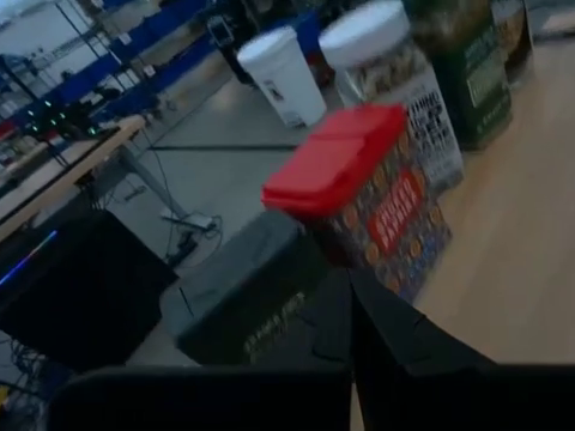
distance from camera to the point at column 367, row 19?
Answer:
0.17m
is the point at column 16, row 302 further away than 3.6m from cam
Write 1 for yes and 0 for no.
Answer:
0
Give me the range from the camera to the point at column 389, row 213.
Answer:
0.16m
